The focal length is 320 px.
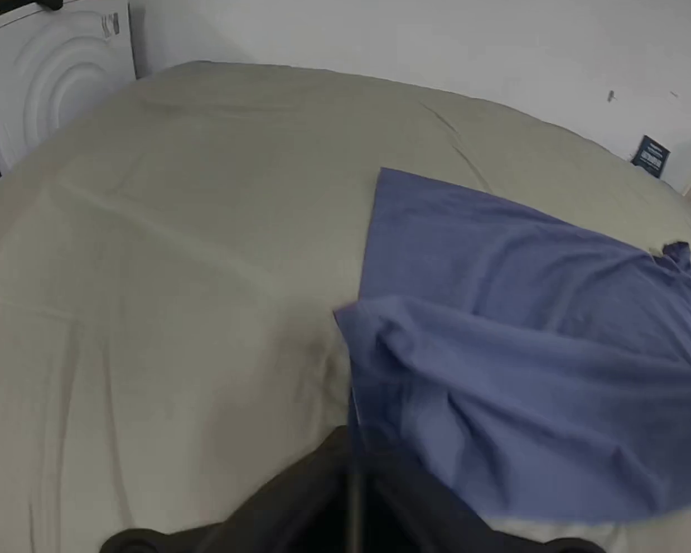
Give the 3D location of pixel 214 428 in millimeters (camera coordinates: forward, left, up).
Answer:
(154, 74, -83)

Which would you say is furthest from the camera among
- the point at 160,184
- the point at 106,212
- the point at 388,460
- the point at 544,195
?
the point at 544,195

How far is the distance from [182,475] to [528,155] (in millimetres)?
635

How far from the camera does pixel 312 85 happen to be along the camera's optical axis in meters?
0.61

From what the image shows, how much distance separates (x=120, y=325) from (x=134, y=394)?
5.8 cm

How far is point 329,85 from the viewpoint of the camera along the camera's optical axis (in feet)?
2.03

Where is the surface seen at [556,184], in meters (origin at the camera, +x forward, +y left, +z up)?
(0.419, -0.333, 0.153)

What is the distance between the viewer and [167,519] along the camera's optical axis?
0.377 feet

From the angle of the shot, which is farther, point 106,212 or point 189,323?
point 106,212

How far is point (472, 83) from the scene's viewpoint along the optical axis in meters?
0.80

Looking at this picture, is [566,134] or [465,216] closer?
[465,216]

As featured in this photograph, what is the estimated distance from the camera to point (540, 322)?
8.74 inches

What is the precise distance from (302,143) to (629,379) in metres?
0.43

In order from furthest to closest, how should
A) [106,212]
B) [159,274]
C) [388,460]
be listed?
[106,212], [159,274], [388,460]

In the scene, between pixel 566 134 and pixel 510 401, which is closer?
pixel 510 401

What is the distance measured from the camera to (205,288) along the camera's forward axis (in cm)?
21.7

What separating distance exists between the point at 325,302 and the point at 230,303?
0.222 ft

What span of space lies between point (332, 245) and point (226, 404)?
149 mm

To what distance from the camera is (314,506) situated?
0.07m

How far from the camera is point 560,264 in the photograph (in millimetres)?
271

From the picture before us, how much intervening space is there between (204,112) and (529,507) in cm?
62.3

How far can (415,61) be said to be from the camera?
0.79 m

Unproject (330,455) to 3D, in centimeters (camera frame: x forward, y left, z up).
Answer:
(8.6, 0.5, -5.4)
